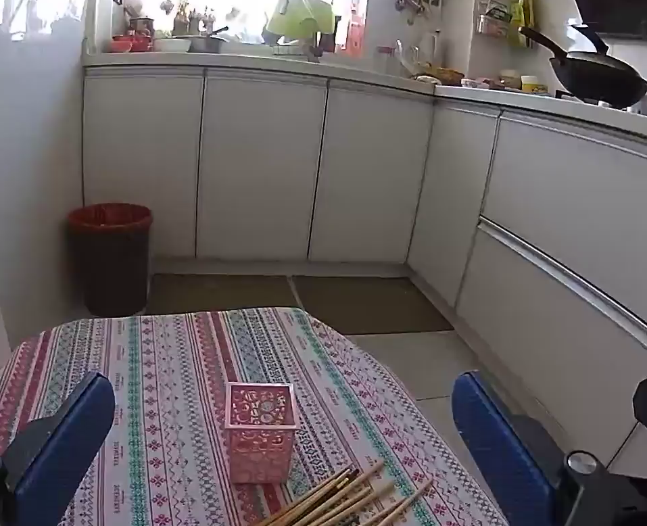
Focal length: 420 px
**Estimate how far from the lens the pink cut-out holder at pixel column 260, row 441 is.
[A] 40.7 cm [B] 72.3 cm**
A

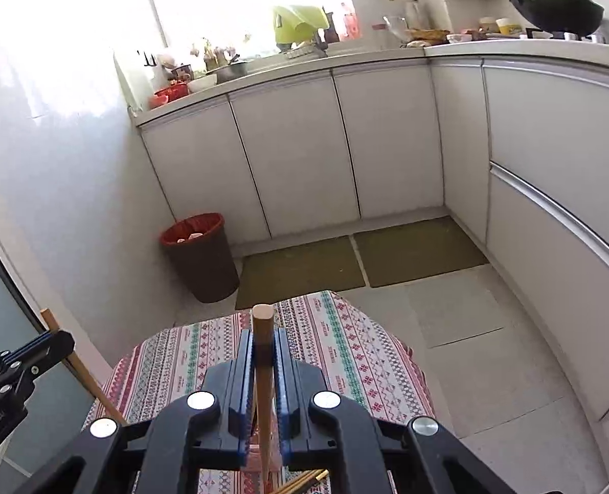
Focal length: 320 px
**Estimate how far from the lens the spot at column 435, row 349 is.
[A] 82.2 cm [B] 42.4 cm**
A

